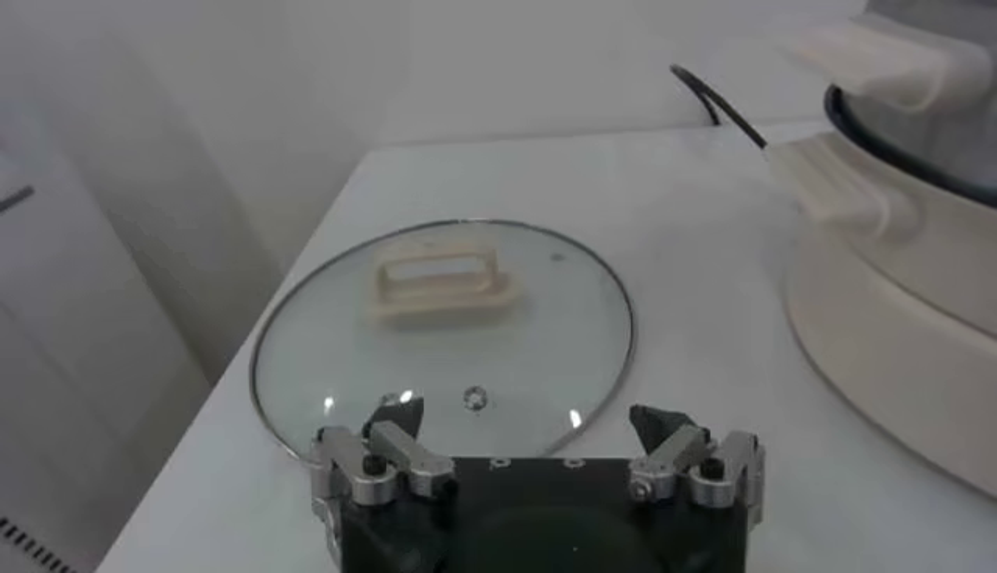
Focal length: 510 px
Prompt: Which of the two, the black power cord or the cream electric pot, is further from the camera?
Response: The black power cord

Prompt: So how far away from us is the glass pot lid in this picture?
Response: Approximately 36.3 cm

